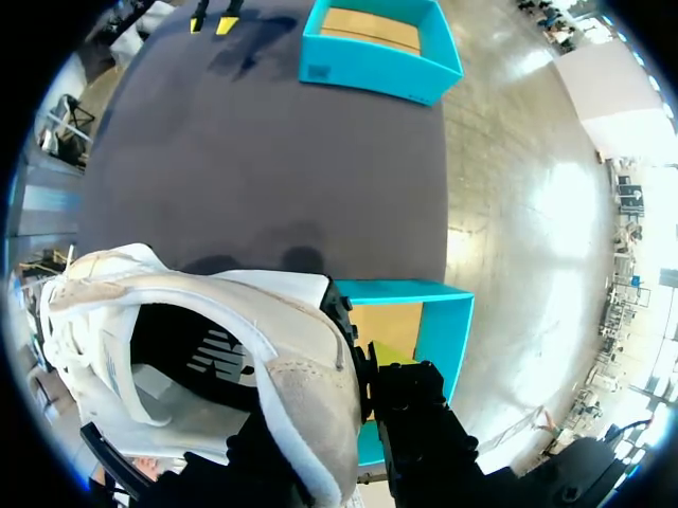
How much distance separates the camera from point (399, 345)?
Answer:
around 44.2 cm
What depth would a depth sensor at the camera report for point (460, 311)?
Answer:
around 33.7 cm
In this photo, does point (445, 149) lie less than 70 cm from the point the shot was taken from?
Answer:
yes
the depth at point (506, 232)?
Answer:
around 149.9 cm
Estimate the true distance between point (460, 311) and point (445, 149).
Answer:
around 35.2 cm
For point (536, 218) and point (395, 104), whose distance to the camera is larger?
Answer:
point (536, 218)
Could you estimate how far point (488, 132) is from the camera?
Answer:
around 138.0 cm
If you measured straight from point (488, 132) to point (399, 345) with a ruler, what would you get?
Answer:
around 186.0 cm
